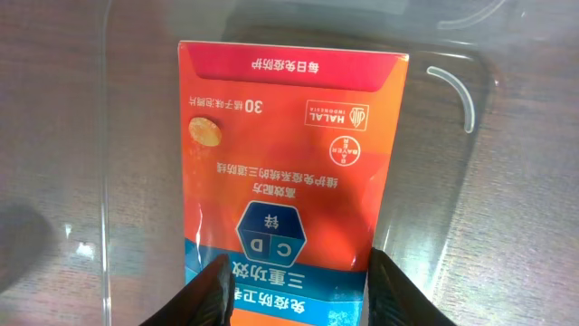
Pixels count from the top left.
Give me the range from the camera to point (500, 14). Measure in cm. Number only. 11.3
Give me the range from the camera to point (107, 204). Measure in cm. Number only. 16.1
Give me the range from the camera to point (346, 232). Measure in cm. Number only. 9.1
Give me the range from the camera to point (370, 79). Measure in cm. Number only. 8.1
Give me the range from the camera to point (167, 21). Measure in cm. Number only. 13.3
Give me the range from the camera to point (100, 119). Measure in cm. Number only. 15.0
